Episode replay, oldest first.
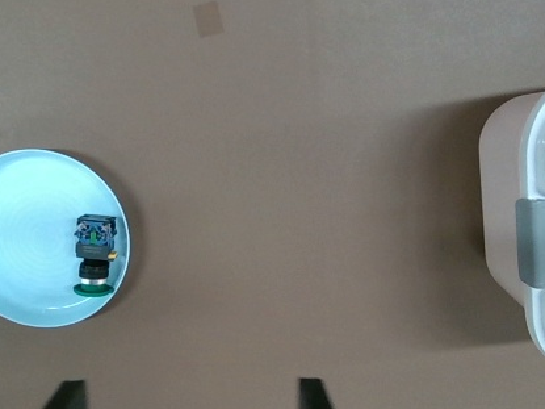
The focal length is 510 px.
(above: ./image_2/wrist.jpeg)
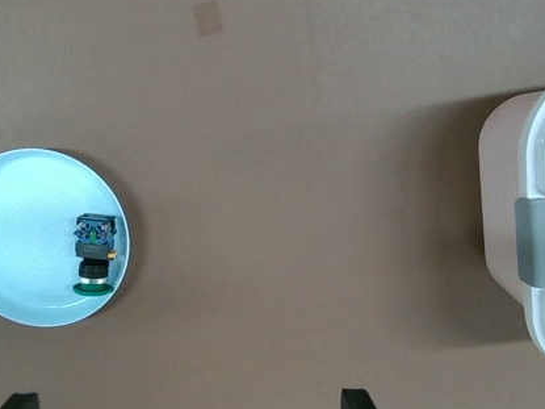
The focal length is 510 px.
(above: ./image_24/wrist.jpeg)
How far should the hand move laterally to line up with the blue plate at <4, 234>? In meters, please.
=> left 0.222
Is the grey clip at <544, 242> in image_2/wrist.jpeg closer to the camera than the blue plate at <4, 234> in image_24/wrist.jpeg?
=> Yep.
